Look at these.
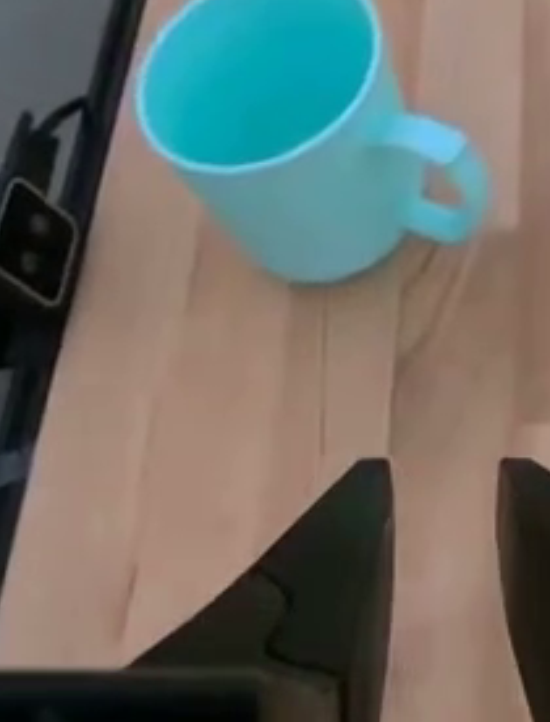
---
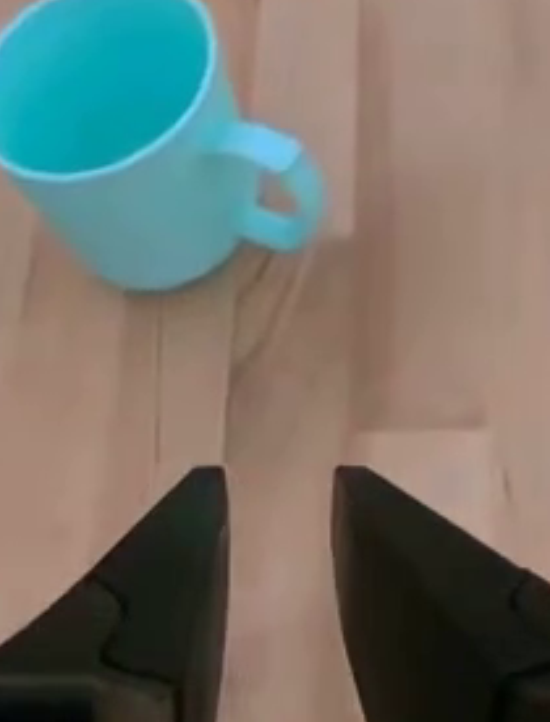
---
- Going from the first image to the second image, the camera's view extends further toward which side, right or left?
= right
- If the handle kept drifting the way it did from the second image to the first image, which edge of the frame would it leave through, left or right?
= right
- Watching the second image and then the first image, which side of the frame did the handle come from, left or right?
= left
